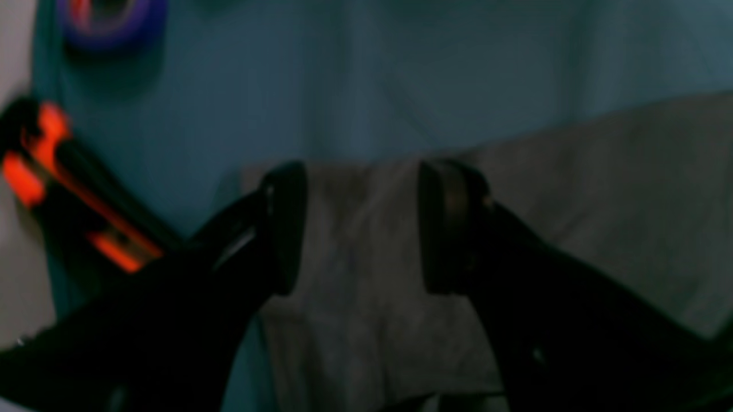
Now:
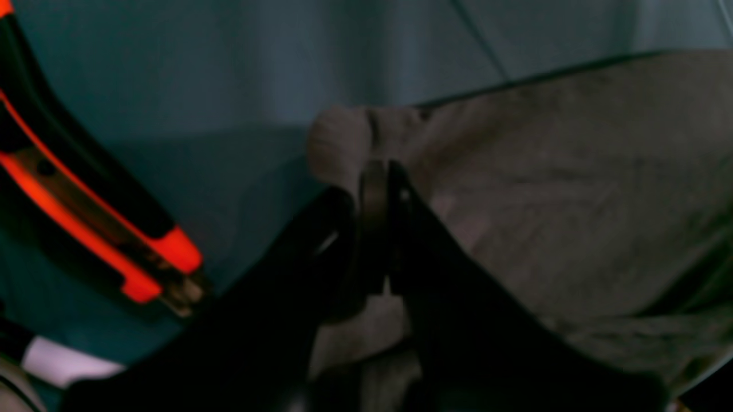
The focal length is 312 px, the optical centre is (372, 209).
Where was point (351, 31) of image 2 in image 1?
[328, 142]
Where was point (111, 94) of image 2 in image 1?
[167, 193]
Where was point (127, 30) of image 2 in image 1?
[180, 153]
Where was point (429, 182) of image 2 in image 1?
[398, 253]
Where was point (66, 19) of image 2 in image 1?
[146, 150]
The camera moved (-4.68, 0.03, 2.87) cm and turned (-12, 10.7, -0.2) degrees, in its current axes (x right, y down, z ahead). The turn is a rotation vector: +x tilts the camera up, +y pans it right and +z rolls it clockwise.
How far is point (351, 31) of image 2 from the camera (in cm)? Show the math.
In image 1: (328, 142)
Lens distortion: small
With the camera's turn undone = (328, 142) rotated by (12, -10.7, 0.2) degrees = (261, 64)
Shift in x = 261 - 351 = -90 px
Pixels from centre = 261 - 372 = -111 px
Depth = (focal length * move right - pixels from centre * move ahead) / shift = (312 * (-4.68) - (-111) * 2.87) / (-90) = (-1460.16 - (-318.57)) / (-90) = -1141.59 / (-90) = 12.7 cm
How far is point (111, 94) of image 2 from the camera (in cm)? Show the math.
In image 1: (167, 193)
Lens distortion: small
With the camera's turn undone = (167, 193) rotated by (12, -10.7, 0.2) degrees = (60, 116)
Shift in x = 60 - 111 = -51 px
Pixels from centre = 60 - 372 = -312 px
Depth = (focal length * move right - pixels from centre * move ahead) / shift = (312 * (-4.68) - (-312) * 2.87) / (-51) = (-1460.16 - (-895.44)) / (-51) = -564.72 / (-51) = 11.1 cm
